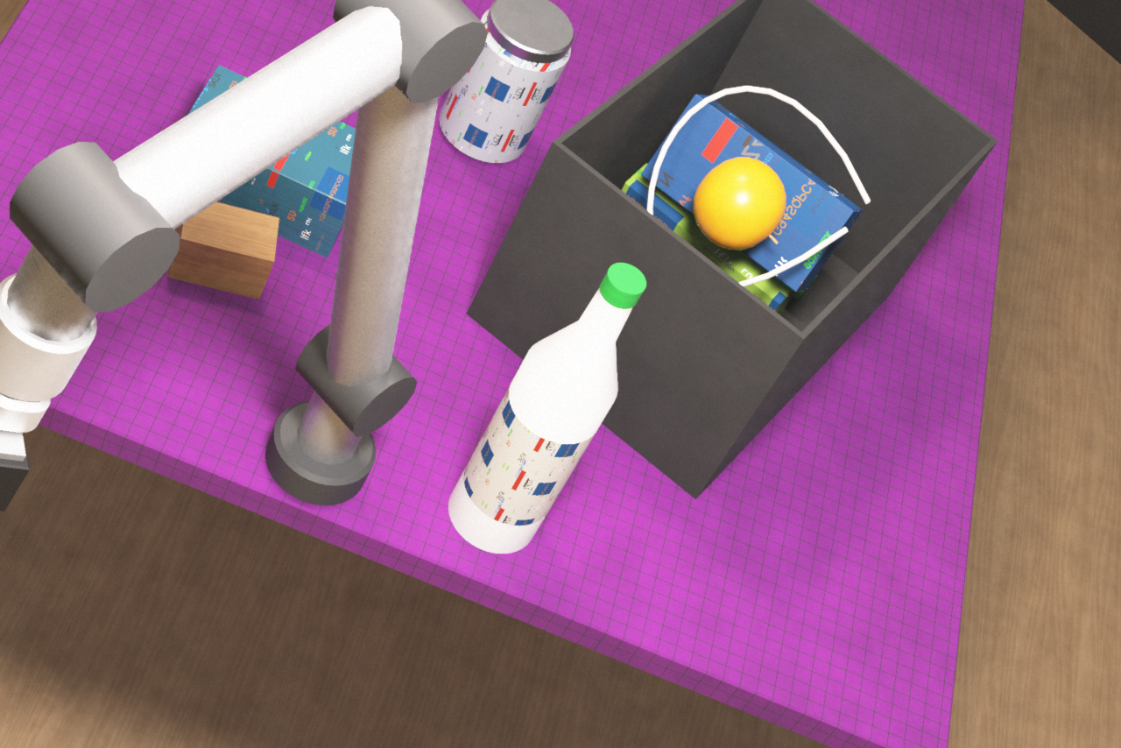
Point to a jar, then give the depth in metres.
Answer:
(508,80), 2.046 metres

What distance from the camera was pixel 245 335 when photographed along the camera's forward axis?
189.0cm

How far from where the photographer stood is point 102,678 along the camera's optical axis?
2.623m

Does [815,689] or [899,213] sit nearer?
[815,689]

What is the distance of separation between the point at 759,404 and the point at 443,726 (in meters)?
1.024

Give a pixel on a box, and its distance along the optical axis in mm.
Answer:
(801, 187), 1974 mm

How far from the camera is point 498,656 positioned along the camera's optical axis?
9.332 ft

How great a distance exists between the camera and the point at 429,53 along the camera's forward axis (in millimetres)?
1340

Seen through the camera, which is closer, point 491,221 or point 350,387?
point 350,387

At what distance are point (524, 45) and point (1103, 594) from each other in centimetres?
163.8

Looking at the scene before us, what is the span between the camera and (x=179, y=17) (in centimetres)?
210.6

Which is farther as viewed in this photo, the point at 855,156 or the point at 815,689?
the point at 855,156

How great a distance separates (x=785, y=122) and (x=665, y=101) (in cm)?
16.6

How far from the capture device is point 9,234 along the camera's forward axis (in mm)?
1868

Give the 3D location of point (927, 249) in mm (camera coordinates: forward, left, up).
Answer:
(2282, -370, 126)

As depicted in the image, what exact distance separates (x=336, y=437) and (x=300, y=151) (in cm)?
30.9

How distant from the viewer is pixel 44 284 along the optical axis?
1250 millimetres

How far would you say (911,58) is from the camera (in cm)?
248.1

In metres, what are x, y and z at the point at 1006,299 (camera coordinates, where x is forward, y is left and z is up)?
(3.650, -0.718, 0.121)
